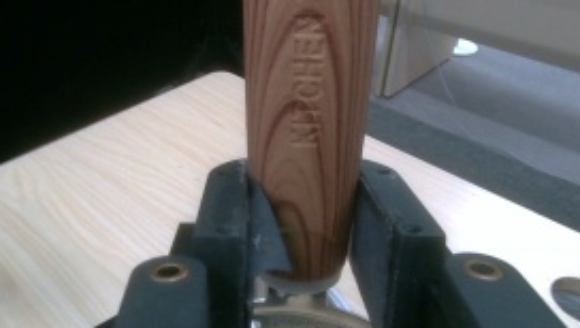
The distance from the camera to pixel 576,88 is 2269 mm.
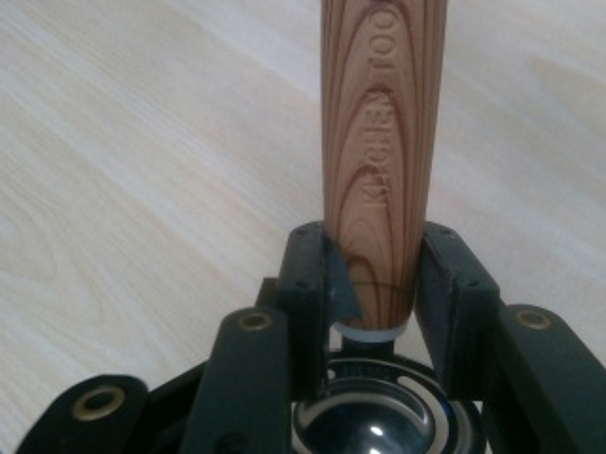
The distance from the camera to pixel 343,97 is 80 mm.
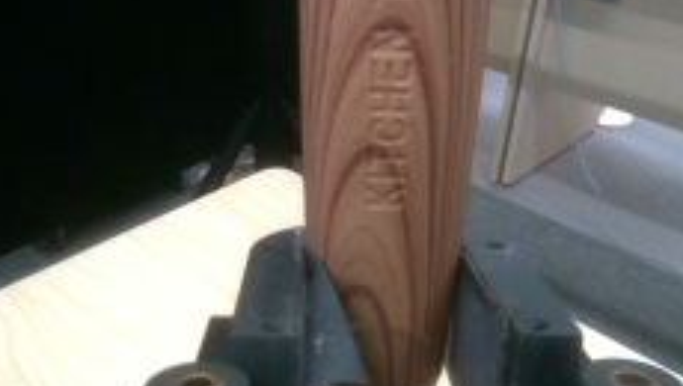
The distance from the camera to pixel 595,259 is 1772 mm.
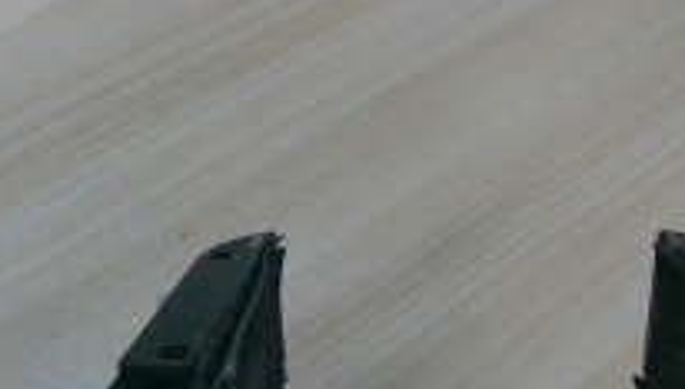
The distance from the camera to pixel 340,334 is 148 mm.
